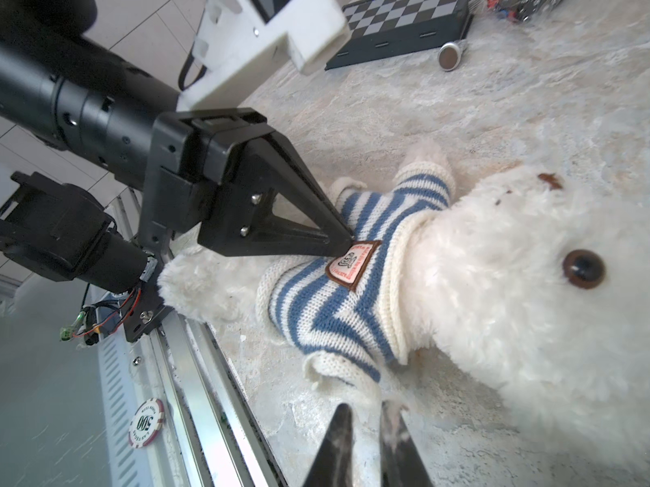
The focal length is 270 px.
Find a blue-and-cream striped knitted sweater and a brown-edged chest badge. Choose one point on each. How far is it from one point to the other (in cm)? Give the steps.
Blue-and-cream striped knitted sweater: pixel (323, 303), depth ~ 15.2 cm
Brown-edged chest badge: pixel (351, 262), depth ~ 16.2 cm
Gap across the image ~ 2.6 cm
Depth gap = 16.2 - 15.2 = 1.0 cm
Total distance = sqrt(gap across the image**2 + depth gap**2) = sqrt(2.6**2 + 1.0**2) = 2.8 cm
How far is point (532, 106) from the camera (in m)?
0.288
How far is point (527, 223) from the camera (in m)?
0.119
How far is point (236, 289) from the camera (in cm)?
19.3
